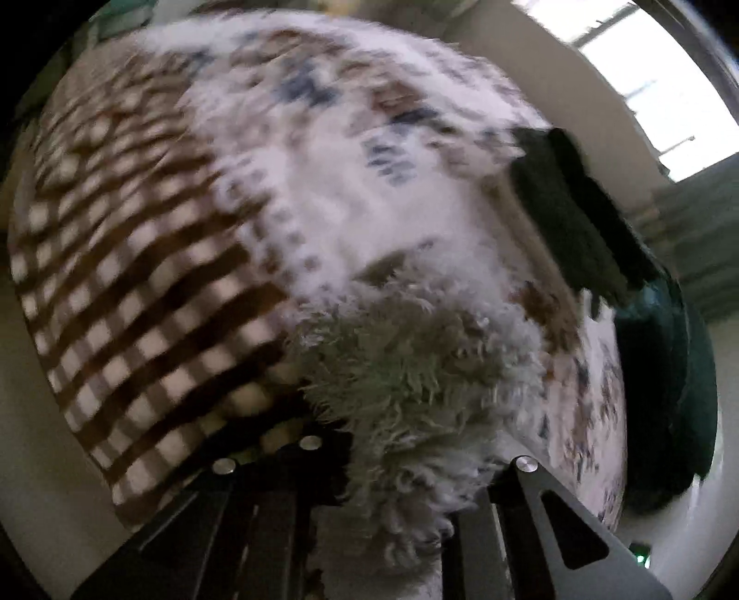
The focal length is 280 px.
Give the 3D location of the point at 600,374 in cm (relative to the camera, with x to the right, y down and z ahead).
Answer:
(49.5, 13.7, 45.8)

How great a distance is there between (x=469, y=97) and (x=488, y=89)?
0.30 metres

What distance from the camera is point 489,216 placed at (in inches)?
12.95

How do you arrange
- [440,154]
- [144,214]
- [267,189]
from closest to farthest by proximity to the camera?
[144,214] < [267,189] < [440,154]

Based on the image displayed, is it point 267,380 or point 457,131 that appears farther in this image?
point 457,131

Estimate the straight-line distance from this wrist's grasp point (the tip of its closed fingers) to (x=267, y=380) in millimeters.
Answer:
60

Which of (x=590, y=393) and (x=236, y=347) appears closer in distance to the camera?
(x=236, y=347)

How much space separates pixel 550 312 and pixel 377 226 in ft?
0.96

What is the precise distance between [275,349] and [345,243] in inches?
3.62

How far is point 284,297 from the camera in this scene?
0.533 ft

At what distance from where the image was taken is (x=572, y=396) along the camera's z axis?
13.53 inches

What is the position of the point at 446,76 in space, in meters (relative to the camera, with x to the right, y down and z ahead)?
(0.208, -0.661, 0.571)

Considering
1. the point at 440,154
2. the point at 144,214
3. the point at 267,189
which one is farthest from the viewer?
the point at 440,154

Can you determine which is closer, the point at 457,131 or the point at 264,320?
the point at 264,320

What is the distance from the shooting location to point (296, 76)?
229 mm

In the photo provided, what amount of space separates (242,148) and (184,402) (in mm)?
180

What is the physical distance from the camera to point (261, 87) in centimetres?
20.1

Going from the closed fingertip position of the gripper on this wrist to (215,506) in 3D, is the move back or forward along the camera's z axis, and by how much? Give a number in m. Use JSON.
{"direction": "back", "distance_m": 0.082}

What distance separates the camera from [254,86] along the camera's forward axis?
0.20 m

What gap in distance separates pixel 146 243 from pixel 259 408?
11.7cm

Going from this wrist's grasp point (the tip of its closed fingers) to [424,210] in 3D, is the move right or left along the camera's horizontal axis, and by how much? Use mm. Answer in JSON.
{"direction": "right", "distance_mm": 51}

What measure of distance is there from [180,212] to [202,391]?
108 millimetres

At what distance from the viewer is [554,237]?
1.173ft

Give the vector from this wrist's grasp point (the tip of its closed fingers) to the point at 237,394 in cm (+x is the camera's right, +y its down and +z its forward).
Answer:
(-7.3, 1.0, 0.5)

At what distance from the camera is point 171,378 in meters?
0.12

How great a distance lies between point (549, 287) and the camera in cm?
37.2

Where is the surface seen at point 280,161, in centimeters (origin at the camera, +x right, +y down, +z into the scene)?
(-7.2, -11.7, 19.0)
